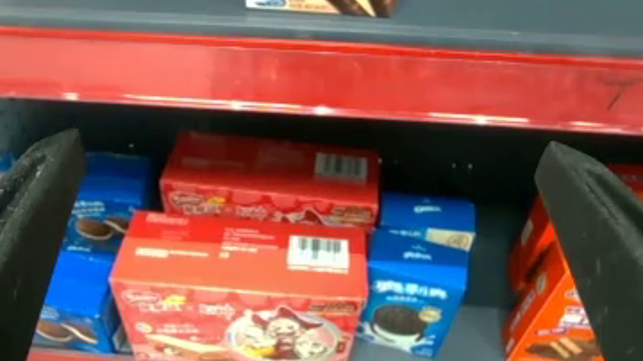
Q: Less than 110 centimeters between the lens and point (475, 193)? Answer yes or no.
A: yes
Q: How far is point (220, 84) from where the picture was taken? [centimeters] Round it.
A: Somewhere near 31 centimeters.
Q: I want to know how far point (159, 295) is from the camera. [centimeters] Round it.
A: It's about 51 centimeters away.
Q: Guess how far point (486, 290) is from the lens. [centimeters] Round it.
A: Approximately 69 centimeters.
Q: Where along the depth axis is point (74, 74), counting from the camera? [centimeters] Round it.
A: Somewhere near 31 centimeters.
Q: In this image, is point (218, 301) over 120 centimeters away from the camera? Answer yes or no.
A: no
